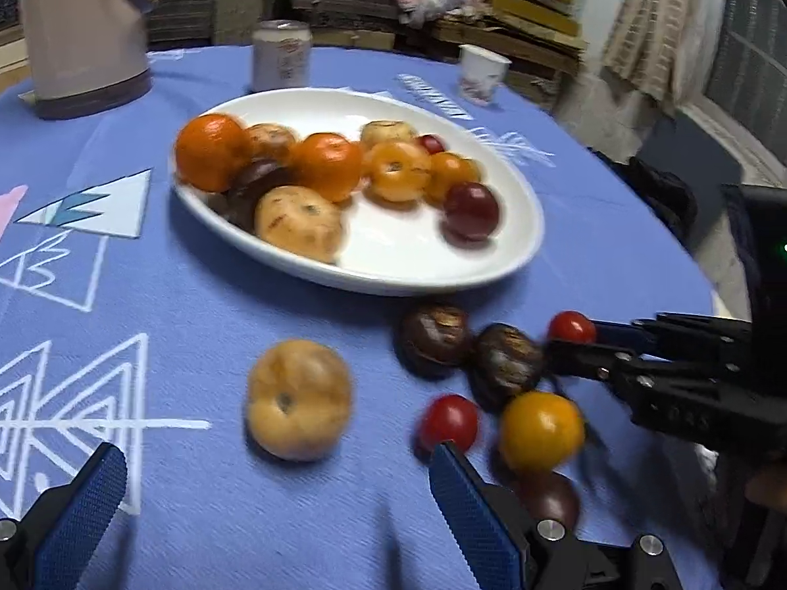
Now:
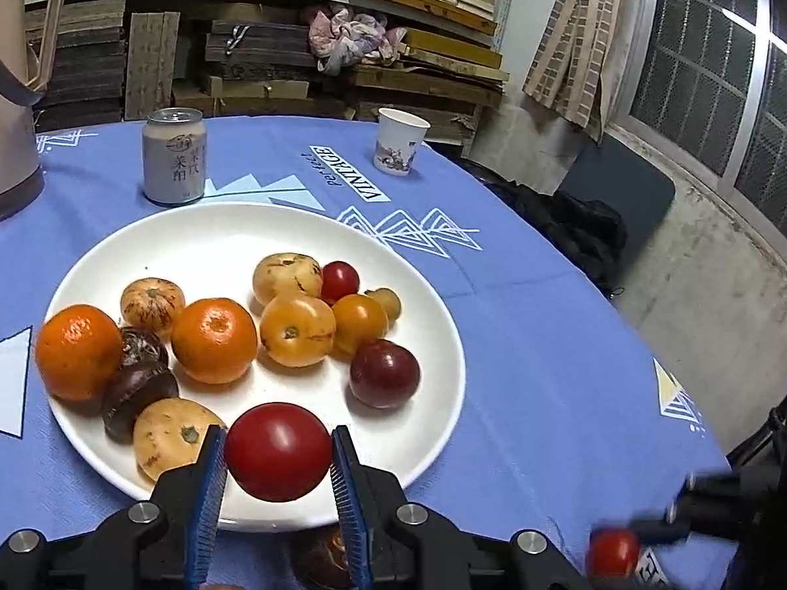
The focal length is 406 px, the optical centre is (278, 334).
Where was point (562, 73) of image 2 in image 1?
[638, 46]
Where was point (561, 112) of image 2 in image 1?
[637, 84]
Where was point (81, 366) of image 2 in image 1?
[217, 152]
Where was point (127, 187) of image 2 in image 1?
[236, 87]
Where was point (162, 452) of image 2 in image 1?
[287, 213]
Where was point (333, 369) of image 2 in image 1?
[426, 210]
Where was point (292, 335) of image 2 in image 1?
[395, 168]
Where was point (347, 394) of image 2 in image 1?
[439, 228]
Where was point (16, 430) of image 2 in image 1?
[133, 233]
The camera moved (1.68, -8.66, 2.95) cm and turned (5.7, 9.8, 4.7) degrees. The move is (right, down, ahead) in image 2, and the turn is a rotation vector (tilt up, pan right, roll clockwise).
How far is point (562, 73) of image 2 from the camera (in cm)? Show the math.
Same point in image 1: (638, 46)
Lens distortion: too large to triangulate
Estimated depth ≈ 98.6 cm
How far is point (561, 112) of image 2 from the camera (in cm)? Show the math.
Same point in image 1: (637, 84)
Lens distortion: too large to triangulate
Estimated depth ≈ 106.4 cm
